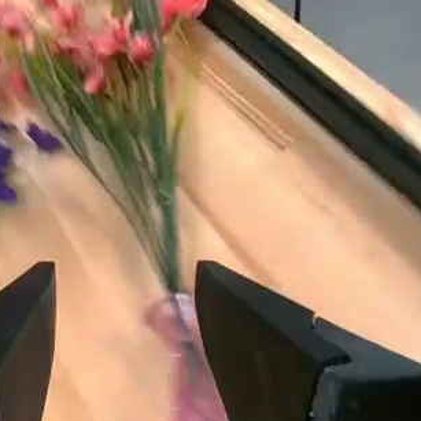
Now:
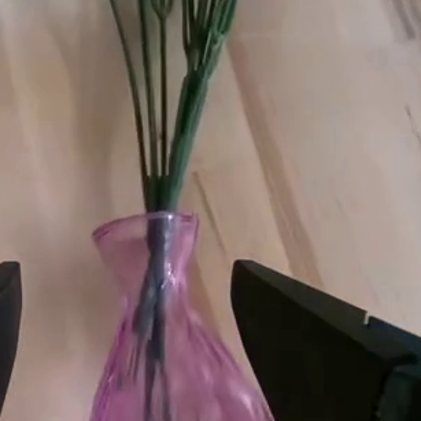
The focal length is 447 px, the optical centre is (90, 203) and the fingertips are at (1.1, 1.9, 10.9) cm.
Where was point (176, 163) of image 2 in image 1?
[173, 260]
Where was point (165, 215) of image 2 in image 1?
[180, 296]
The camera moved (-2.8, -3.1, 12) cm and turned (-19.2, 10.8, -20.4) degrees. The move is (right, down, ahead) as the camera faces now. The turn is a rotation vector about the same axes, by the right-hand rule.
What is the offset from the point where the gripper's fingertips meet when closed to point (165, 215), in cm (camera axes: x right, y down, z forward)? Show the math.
Match in image 1: (180, 296)
Lens distortion: small
With the camera's turn undone = (180, 296) rotated by (19.2, -10.8, 20.4) degrees = (84, 157)
Parallax in x = 84 − 165 = -81 px
Pixels from centre = 84 − 90 = -6 px
Depth = (focal length × move right − pixels from centre × move ahead) / parallax = (447 × (-2.8) − (-6) × 12) / (-81) = (-1251.6 − (-72)) / (-81) = -1179.6 / (-81) = 14.6 cm
Right of the camera = (x − centre x) × depth / focal length = (165 − 90) × 14.6 / 447 = 2.4 cm
Down from the camera = (y − centre y) × depth / focal length = (215 − 203) × 14.6 / 447 = 0.4 cm
From the fingertips = (right, down, depth) − fingertips = (2.4, 0.4, 14.6) − (1.1, 1.9, 10.9) = (1.3, -1.5, 3.7) cm
Between the fingers? no
